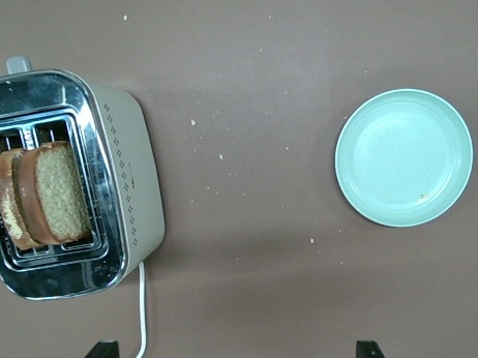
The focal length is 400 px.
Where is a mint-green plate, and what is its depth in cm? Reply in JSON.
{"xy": [404, 146], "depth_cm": 59.0}
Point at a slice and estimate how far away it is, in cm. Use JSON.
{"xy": [48, 178], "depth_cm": 40.3}
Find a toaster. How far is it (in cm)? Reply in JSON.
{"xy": [23, 110], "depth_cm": 41.9}
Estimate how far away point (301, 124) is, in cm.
59.5
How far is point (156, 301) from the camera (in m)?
0.638
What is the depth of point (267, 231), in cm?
61.9
